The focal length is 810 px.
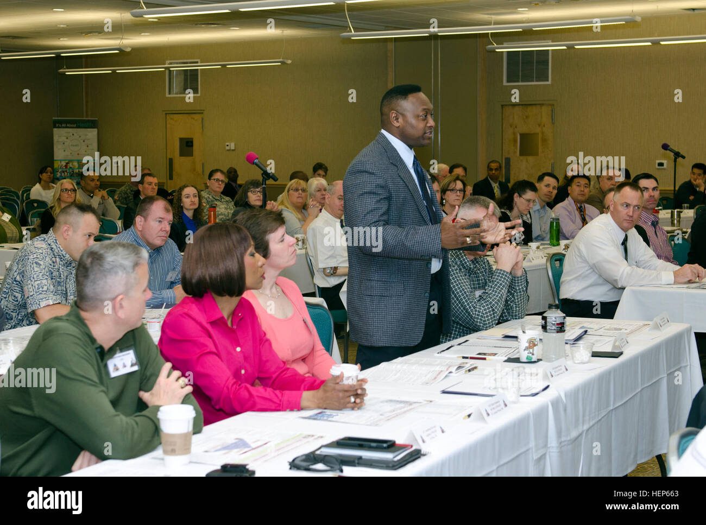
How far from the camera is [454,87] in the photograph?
13.6 meters

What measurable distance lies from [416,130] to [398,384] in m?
1.07

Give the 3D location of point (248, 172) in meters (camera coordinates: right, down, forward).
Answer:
(-2.07, -1.79, 16.06)

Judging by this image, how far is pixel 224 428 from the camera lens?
6.79 ft

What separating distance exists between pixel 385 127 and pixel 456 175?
176 inches

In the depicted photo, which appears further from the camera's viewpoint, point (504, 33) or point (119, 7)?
point (504, 33)

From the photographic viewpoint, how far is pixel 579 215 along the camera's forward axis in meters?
7.85

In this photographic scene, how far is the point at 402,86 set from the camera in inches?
126

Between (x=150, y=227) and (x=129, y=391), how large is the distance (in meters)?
2.22

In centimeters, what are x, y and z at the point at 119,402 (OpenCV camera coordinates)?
(-60, 36, 209)

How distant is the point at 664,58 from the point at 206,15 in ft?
22.9

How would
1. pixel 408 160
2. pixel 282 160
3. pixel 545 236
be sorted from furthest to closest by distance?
pixel 282 160, pixel 545 236, pixel 408 160

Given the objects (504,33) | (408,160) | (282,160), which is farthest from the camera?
(282,160)

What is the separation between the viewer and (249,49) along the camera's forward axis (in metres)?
15.4

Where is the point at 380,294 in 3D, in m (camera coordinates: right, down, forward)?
(0.11, 0.12, 3.10)

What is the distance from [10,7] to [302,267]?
21.9 feet

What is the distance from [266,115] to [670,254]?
1086cm

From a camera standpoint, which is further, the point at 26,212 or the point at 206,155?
the point at 206,155

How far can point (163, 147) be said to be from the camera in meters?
16.8

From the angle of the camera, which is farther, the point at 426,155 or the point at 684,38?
the point at 426,155

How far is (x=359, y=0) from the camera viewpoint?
24.3 feet

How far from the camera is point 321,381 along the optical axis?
2.54 m

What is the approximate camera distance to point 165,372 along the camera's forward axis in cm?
203
